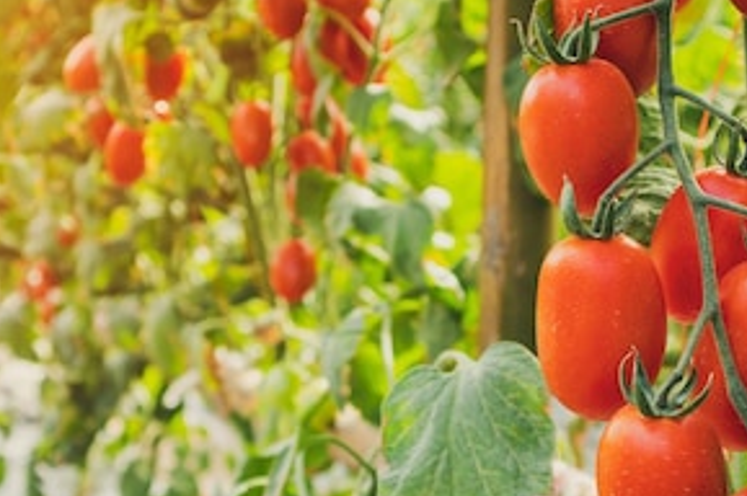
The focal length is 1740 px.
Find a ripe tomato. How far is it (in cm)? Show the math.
Position in the image: (598, 321)
Edge pixels: (588, 417), (606, 241)
Span in the image = √((606 - 588)² + (417 - 241)²) = 177 px
True span ≈ 4.1 cm
Depth = focal length × true span / span in the image = 1740 × 4.1 / 177 = 40.3 cm
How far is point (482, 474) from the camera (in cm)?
49.1
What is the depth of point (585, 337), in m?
0.41
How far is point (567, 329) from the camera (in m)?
0.41
